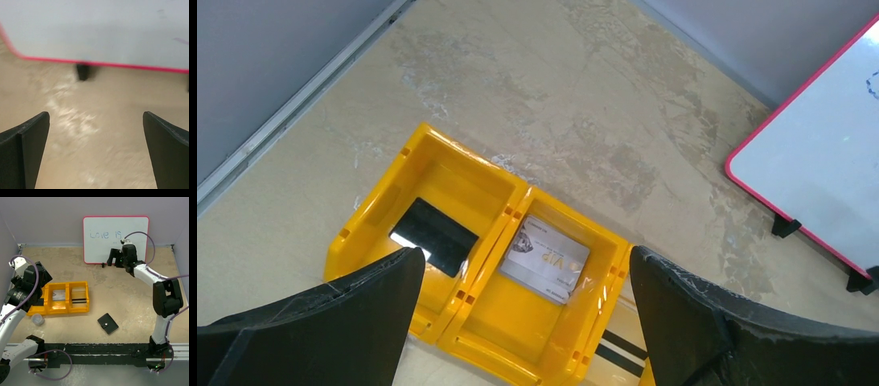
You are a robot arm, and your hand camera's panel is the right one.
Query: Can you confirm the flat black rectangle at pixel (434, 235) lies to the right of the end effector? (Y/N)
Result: N
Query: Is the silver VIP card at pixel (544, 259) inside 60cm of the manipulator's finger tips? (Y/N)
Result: Y
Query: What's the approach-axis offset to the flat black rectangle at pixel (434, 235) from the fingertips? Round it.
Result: around 14cm
